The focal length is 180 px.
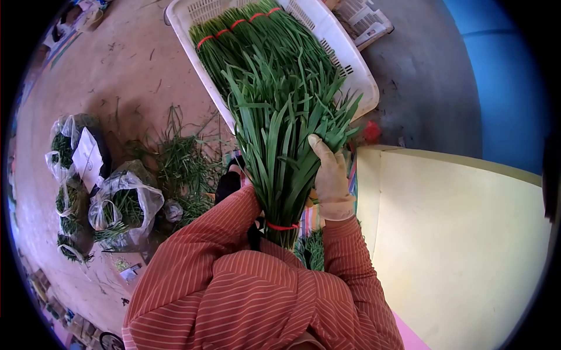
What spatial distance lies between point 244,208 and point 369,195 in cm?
107.6

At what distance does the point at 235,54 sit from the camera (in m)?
0.501

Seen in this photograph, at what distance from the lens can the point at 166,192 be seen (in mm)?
1035

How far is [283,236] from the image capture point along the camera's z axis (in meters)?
0.419

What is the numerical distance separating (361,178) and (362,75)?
89.5cm

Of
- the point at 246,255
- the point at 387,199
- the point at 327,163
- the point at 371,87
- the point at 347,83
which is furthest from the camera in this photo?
the point at 387,199

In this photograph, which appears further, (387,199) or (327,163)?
(387,199)

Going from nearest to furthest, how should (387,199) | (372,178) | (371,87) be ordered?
1. (371,87)
2. (387,199)
3. (372,178)

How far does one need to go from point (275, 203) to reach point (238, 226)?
0.297ft

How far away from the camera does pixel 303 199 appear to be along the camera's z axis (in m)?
0.368

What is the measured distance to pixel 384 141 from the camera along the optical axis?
1394mm

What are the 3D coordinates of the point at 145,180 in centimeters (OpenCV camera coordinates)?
(-85.5, 1.8, 87.6)

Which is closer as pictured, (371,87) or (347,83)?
(371,87)

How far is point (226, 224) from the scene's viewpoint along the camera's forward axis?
32.5 centimetres

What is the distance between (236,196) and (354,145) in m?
1.082

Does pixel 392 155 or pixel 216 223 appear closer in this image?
pixel 216 223

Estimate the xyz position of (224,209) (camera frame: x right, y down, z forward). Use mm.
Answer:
(-119, 65, 347)

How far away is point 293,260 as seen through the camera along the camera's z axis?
38.9 centimetres

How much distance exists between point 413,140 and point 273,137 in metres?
1.658

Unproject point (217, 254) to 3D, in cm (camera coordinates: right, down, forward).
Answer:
(-10.8, 12.8, 26.4)

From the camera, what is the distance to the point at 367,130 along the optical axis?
3.892ft

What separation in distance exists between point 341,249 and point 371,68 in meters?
1.487

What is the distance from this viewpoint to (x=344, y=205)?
298 mm
